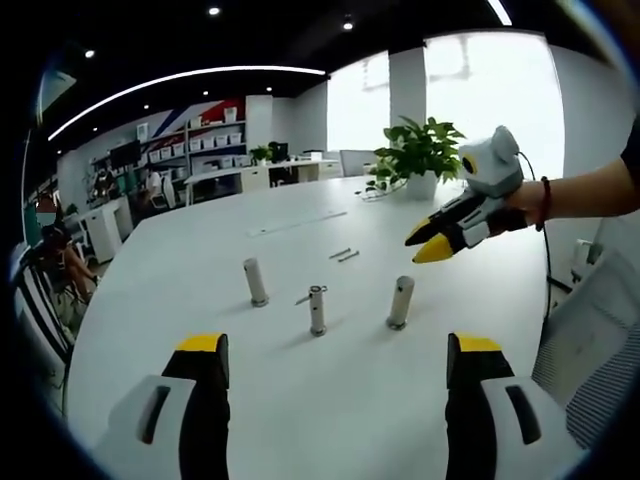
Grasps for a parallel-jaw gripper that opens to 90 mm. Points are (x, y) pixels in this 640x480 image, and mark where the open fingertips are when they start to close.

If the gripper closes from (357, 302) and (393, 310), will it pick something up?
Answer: No

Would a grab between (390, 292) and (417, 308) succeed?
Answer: Yes

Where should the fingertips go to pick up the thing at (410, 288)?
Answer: [[383, 298], [418, 306]]

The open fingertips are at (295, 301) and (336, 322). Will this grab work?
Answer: Yes

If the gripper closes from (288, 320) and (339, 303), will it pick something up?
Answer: Yes

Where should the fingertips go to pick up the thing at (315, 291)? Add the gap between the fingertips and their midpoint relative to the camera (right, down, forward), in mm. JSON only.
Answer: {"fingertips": [[302, 325], [328, 299]], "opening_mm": 49, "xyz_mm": [-19, 72, 217]}

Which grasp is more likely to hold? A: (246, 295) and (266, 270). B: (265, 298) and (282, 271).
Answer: A

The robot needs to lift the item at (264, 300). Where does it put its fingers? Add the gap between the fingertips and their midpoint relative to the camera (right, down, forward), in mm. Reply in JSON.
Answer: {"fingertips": [[240, 285], [269, 278]], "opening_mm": 41, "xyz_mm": [-104, 50, 262]}

